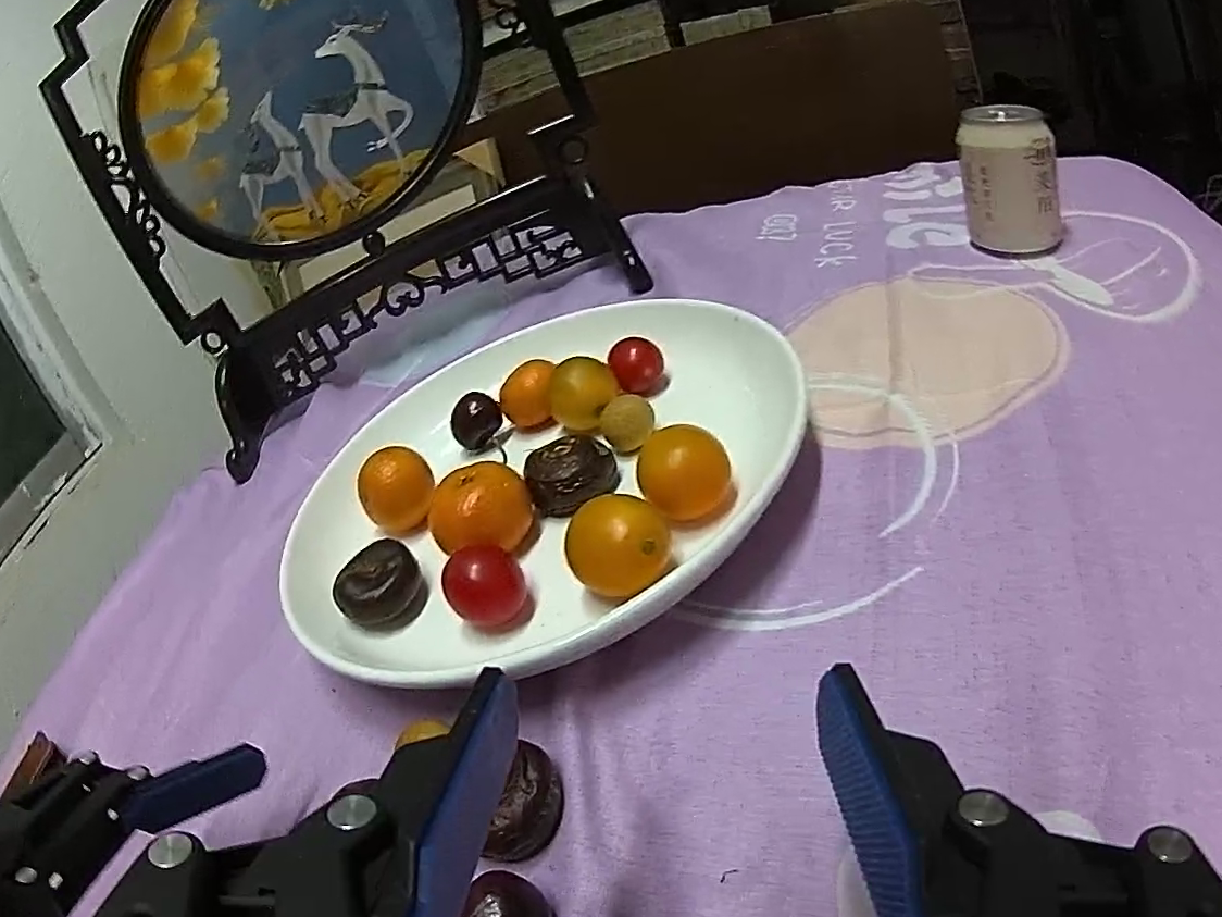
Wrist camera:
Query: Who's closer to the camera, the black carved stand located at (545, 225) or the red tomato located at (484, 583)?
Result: The red tomato
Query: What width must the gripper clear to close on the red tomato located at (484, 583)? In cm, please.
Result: 3.3 cm
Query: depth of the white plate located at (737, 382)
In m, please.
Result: 0.313 m
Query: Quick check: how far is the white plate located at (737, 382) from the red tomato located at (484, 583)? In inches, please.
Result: 6.1 in
